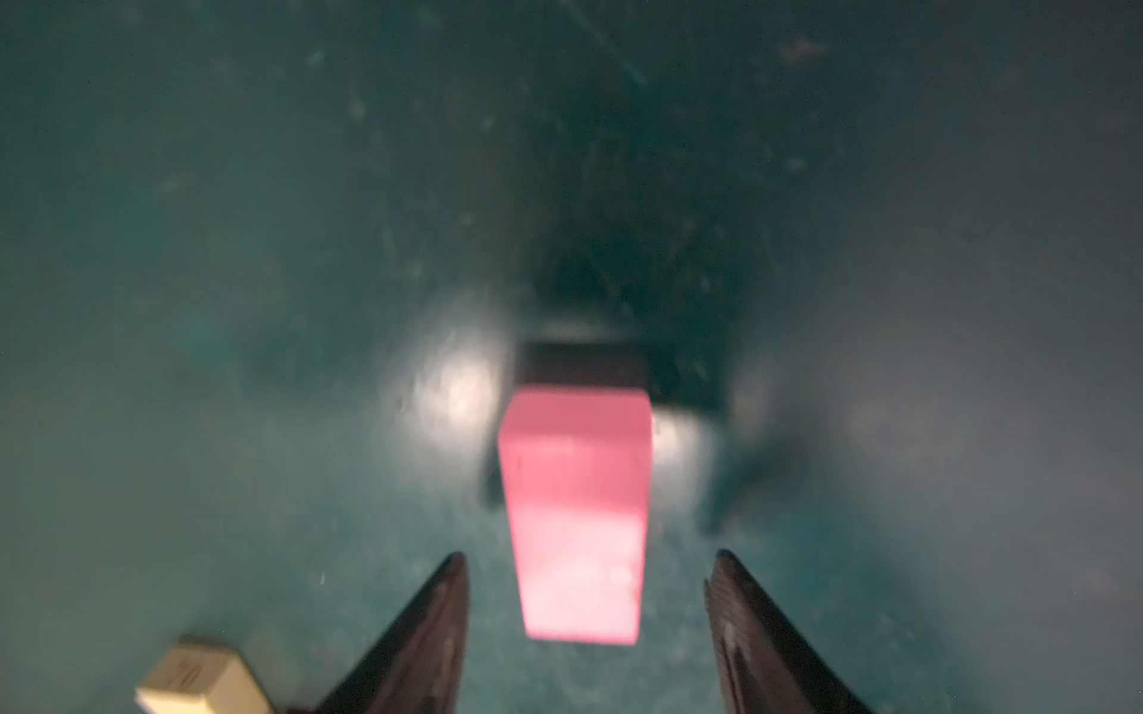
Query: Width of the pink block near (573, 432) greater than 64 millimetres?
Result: No.
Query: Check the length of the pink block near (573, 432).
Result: Roughly 57 millimetres.
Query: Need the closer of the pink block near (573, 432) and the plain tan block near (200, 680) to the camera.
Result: The pink block.
